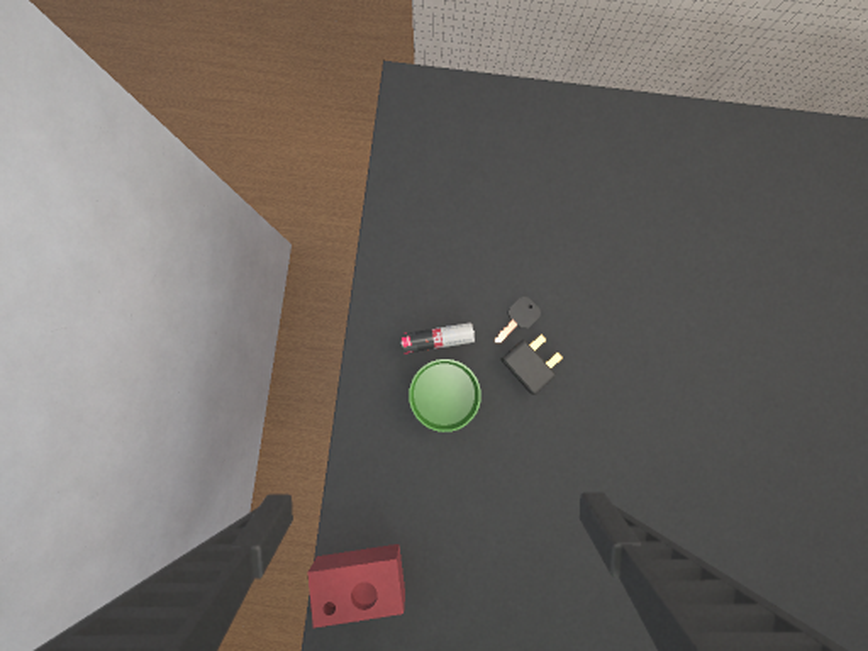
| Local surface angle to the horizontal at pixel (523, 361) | 1 deg |
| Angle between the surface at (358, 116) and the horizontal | 0 deg |
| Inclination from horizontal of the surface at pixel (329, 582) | 0 deg |
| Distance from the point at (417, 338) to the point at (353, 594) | 22.0 centimetres |
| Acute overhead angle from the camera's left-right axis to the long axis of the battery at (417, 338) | 9 deg |
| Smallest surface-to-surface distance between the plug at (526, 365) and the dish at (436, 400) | 3.0 centimetres |
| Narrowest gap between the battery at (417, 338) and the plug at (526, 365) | 3.0 centimetres |
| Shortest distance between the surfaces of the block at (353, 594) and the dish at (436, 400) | 10.7 centimetres |
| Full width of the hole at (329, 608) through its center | 1.0 centimetres |
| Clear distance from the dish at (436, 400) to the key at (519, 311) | 3.8 centimetres |
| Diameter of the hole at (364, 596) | 2.1 centimetres |
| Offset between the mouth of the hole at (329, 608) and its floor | 1.3 centimetres |
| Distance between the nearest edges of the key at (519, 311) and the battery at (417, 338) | 2.0 centimetres |
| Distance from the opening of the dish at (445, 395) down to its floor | 1.8 centimetres |
